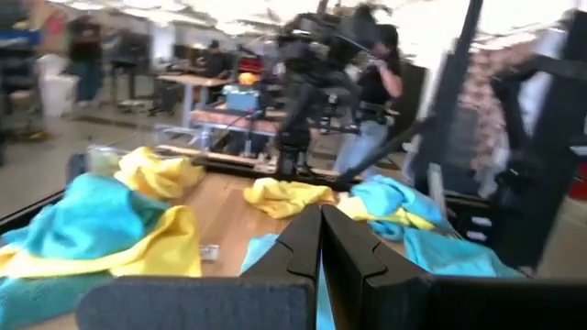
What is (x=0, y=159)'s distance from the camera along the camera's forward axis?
2.812 meters

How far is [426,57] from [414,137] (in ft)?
9.847

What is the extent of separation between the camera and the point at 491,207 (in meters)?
0.792

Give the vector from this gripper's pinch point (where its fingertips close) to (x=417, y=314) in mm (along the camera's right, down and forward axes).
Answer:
(7, 1, -69)

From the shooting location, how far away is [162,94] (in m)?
4.624

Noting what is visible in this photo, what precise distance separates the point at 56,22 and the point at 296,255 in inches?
216.17

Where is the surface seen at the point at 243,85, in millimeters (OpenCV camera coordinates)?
(-363, -571, 2065)

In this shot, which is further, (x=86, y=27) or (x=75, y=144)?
(x=86, y=27)

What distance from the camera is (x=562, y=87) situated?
1.583 m

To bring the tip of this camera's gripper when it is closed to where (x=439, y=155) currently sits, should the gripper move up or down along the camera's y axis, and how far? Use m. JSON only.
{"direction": "up", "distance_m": 0.051}

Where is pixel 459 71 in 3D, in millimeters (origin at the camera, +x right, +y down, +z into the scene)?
(389, -229, 697)

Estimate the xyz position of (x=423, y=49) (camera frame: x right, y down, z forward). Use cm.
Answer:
(139.9, -130.3, 323.5)

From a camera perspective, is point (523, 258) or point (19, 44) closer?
point (523, 258)

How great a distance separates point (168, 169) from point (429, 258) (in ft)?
1.526

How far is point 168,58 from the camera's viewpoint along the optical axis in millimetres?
4449

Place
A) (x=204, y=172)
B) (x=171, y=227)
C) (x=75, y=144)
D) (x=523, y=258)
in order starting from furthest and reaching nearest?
(x=75, y=144) → (x=523, y=258) → (x=204, y=172) → (x=171, y=227)

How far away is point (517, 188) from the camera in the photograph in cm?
78.0

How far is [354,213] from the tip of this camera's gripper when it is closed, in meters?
0.511

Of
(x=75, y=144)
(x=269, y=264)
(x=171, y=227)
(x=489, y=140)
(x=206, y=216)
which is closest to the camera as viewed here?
(x=269, y=264)

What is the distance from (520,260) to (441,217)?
2.363 metres

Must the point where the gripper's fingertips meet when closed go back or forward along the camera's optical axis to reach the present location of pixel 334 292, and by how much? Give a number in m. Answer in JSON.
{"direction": "back", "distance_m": 0.026}

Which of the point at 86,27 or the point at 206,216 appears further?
the point at 86,27

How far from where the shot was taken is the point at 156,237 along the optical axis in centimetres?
36.6

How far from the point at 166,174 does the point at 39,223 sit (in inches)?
8.50

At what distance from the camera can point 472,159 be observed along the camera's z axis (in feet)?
11.318

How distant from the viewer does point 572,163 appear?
1.790m

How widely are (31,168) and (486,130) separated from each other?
4642 millimetres
